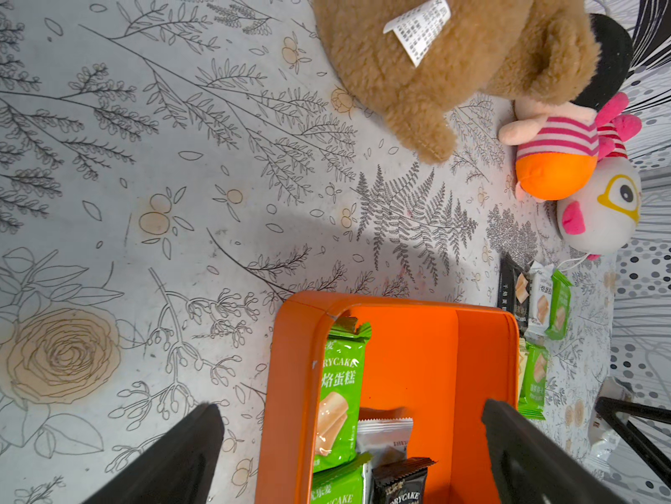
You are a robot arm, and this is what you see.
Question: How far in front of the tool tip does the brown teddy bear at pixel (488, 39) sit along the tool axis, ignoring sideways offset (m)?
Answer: 0.119 m or so.

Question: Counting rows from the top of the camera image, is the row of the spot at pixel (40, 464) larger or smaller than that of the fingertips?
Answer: The row number is larger for the spot at pixel (40, 464).

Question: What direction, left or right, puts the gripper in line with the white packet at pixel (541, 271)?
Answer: Hmm, right.

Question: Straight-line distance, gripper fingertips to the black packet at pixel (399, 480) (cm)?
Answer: Close to 12.7 cm.

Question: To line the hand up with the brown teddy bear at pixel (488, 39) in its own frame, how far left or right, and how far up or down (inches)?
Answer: Move the gripper 3.0 in to the right and 4.5 in up.

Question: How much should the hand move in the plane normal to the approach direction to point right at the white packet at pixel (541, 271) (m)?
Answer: The alignment correction needed for the white packet at pixel (541, 271) in the gripper's frame is 0.245 m to the right and 0.092 m down.

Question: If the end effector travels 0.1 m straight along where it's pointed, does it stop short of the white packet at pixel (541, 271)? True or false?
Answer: True

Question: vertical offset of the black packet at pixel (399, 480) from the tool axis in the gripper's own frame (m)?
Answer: For the arm to point straight at the black packet at pixel (399, 480), its up/down shift in the gripper's frame is 0.116 m down.

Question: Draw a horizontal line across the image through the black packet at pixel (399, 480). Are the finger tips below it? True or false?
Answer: False.

